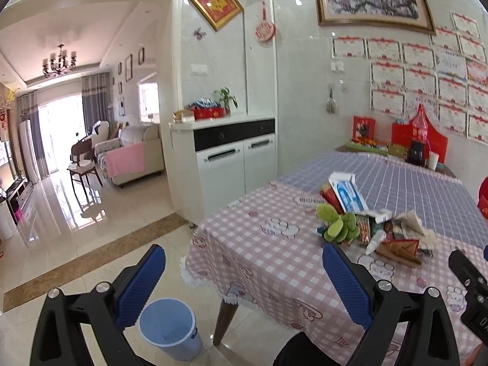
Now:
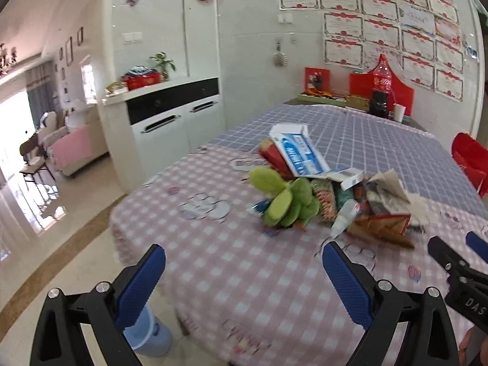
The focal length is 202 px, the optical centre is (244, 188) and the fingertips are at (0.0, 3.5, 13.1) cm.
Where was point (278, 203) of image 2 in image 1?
[333, 227]
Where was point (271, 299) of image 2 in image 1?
[324, 286]
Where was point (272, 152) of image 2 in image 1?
[330, 193]
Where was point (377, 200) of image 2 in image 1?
[400, 232]
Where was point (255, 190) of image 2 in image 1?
[316, 219]
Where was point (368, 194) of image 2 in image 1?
[393, 228]
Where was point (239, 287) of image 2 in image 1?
[305, 278]
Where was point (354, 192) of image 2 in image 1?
[384, 226]
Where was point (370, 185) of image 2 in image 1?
[396, 222]
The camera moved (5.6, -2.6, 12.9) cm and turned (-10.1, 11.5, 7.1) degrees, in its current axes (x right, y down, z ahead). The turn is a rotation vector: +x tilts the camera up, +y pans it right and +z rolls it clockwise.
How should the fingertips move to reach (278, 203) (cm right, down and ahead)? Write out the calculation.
Same point in image 1: (333, 227)
Lens distortion: too large to triangulate
Estimated depth ~ 24.4 cm
Right of the camera = (x - centre x) * depth / focal length = (278 - 244) * 24.4 / 202 = 4.1 cm
Down from the camera = (y - centre y) * depth / focal length = (203 - 188) * 24.4 / 202 = 1.8 cm
Offset = (right, down, depth) - fingertips = (4.1, 1.8, 24.4) - (0.0, 3.5, 13.1) = (4.1, -1.7, 11.3) cm
Is that point where the fingertips would close? no
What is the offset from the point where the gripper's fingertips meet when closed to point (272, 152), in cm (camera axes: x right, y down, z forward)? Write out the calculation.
Same point in image 1: (330, 193)
Lens distortion: too large to triangulate
Estimated depth ~ 33.7 cm
Right of the camera ~ 4.8 cm
Down from the camera ~ -6.1 cm
Offset = (right, down, depth) - fingertips = (4.8, -6.1, 33.7) - (0.0, 3.5, 13.1) = (4.8, -9.6, 20.6) cm
Is that point where the fingertips would close? no
